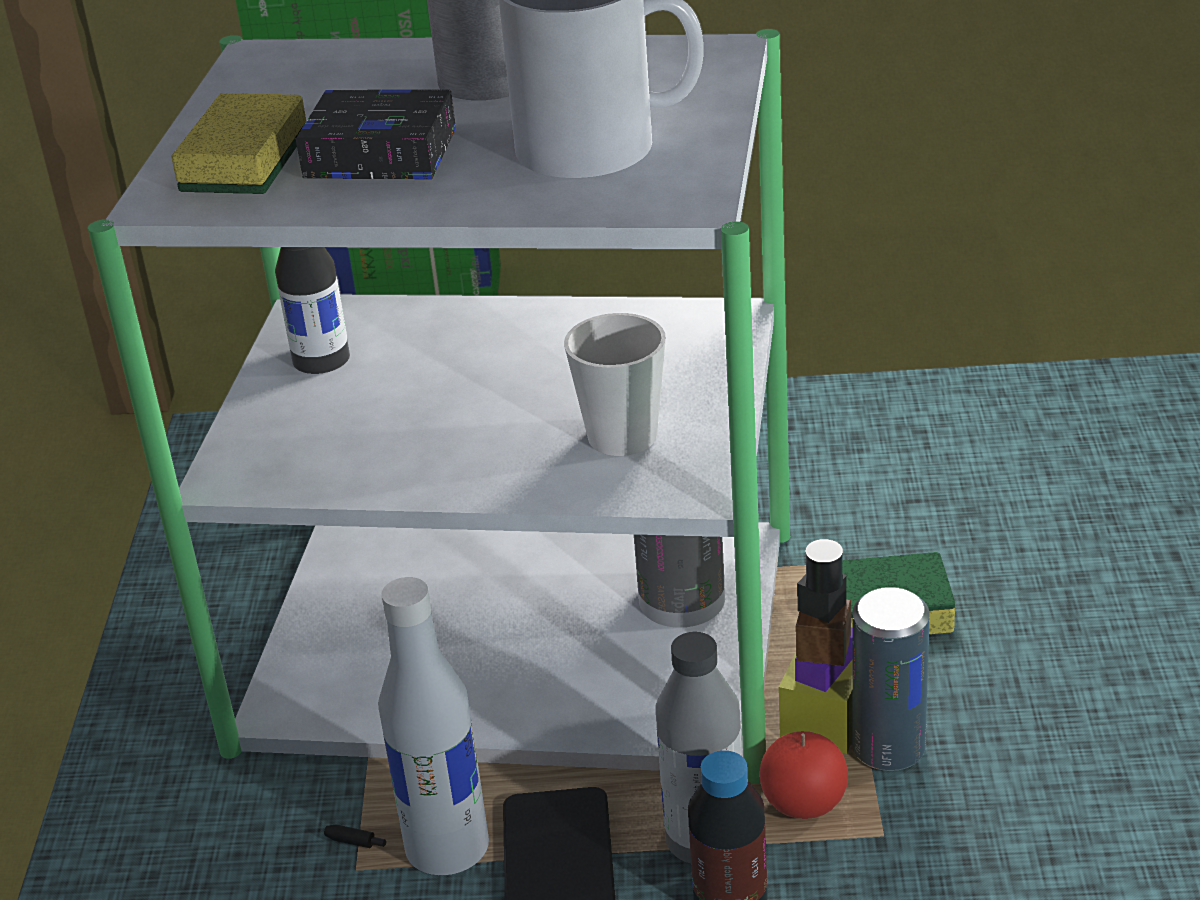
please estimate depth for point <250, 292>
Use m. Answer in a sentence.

The estimated depth of point <250, 292> from the camera is 3.92m.

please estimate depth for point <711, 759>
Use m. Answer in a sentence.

The estimated depth of point <711, 759> from the camera is 1.28m.

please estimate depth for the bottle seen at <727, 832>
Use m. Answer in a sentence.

The estimated depth of the bottle seen at <727, 832> from the camera is 1.27m.

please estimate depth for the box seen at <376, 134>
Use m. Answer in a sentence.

The estimated depth of the box seen at <376, 134> from the camera is 1.25m.

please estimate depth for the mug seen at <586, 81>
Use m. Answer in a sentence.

The estimated depth of the mug seen at <586, 81> from the camera is 1.20m.

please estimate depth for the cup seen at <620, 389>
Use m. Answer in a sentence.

The estimated depth of the cup seen at <620, 389> from the camera is 1.33m.

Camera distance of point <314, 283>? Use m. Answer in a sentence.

From the look of it, point <314, 283> is 1.44m from the camera.

